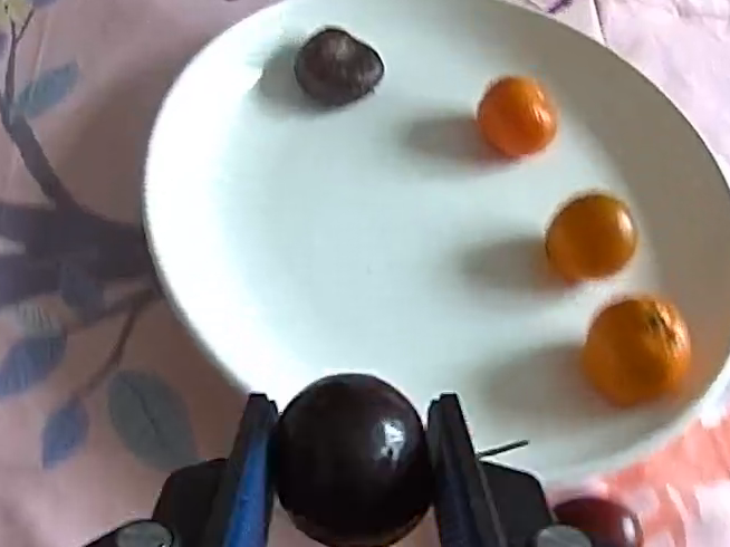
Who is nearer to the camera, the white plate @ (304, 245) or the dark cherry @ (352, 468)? dark cherry
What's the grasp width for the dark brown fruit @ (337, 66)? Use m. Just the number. 0.038
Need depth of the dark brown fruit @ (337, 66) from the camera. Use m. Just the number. 0.304
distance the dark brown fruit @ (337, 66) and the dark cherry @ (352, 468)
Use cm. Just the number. 22.8
